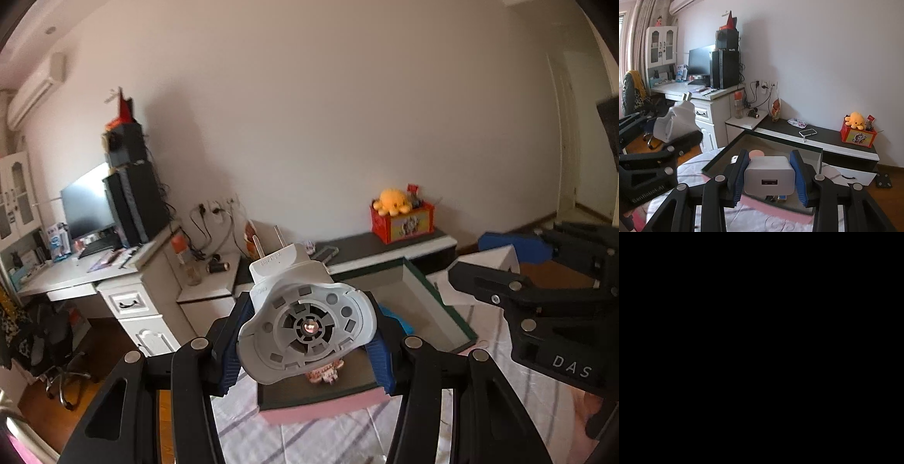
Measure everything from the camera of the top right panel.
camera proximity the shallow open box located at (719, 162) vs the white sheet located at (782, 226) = white sheet
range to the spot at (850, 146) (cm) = 93
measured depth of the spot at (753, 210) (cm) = 25
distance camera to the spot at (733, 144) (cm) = 41
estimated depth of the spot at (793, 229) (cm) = 20
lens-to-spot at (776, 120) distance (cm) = 134
